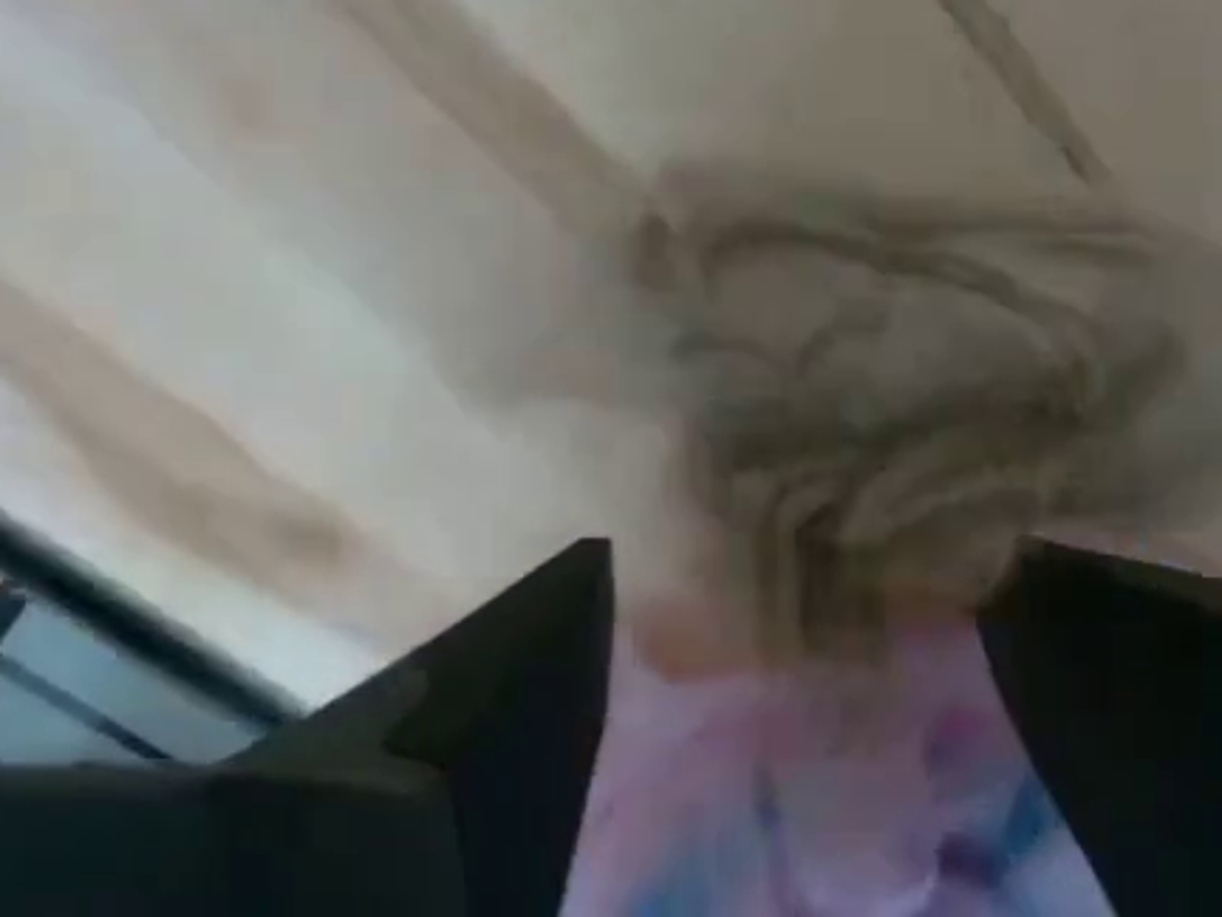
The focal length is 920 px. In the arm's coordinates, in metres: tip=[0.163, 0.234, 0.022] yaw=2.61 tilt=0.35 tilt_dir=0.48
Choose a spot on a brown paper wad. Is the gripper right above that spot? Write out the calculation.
Brown paper wad: at (903, 437)
Spot straight below the gripper: (817, 438)
Error right in the picture ~ 0.012 m
Error up in the picture ~ 0.001 m
Picture right, in the arm's axes = (cos(yaw), sin(yaw)) = (cos(2.61), sin(2.61)) = (-0.862, 0.507)
Picture up, in the arm's axes = (-sin(yaw), cos(yaw)) = (-0.507, -0.862)
Move = error right * picture right + error up * picture up = 0.012 * (-0.862, 0.507) + 0.001 * (-0.507, -0.862) = (-0.011, 0.005) m
Goal = tip + move = (0.163, 0.234) + (-0.011, 0.005) = (0.152, 0.239) m
Distance to move = sqrt((-0.011)**2 + 0.005**2) = 0.012 m
Lined up (within 0.02 m)? 0.012 < 0.02, so yes
